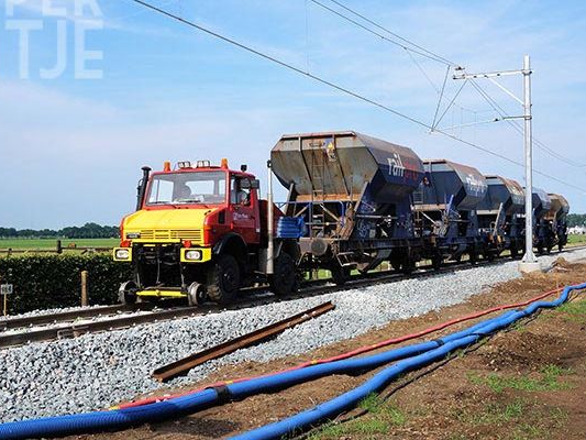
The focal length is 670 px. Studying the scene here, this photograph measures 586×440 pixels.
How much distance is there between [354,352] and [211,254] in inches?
204

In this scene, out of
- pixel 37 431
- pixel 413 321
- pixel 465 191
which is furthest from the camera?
pixel 465 191

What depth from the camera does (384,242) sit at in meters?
20.0

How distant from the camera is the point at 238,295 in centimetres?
1536

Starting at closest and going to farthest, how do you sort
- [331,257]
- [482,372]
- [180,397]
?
1. [180,397]
2. [482,372]
3. [331,257]

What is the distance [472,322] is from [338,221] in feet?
21.6

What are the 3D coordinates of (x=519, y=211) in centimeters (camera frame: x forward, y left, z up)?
(3425, -1160, 42)

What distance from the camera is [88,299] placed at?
16182 mm

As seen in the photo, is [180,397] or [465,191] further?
[465,191]

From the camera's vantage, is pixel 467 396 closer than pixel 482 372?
Yes

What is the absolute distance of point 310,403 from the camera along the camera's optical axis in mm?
6221

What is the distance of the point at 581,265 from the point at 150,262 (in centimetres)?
2140

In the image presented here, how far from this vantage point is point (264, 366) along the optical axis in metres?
7.89

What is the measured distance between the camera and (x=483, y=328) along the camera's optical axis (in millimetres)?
10329

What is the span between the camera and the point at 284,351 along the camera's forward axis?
30.1 feet

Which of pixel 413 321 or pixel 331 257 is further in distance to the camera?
pixel 331 257

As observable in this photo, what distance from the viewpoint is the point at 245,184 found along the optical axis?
1446cm

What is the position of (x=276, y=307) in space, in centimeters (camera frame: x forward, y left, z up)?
(1286, 32, -169)

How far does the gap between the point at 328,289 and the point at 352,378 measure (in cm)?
1014

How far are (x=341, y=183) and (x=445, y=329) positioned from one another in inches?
308

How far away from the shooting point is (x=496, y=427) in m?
5.70

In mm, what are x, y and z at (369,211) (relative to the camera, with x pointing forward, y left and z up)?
(18821, -2171, 232)

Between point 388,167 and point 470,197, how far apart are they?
863cm
